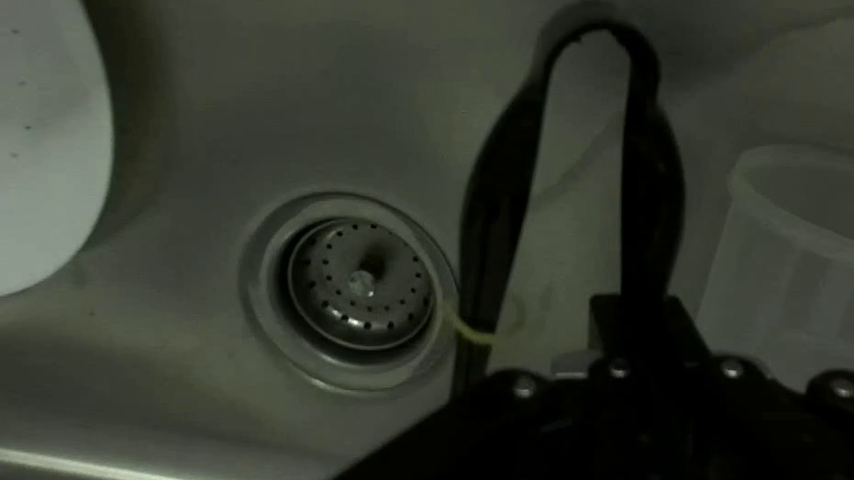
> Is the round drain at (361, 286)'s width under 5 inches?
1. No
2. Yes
2
